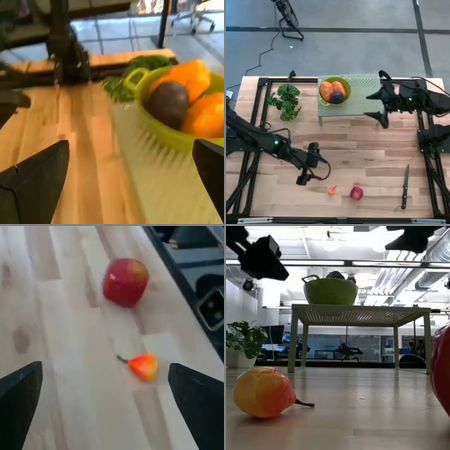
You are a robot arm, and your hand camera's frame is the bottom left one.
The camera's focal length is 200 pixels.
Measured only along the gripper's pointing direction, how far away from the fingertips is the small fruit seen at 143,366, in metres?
Approx. 0.109 m.
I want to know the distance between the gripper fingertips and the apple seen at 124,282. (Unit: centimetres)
The apple seen at 124,282 is 17.5 cm away.
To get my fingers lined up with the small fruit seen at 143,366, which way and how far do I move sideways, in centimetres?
5.3 cm right, more or less.
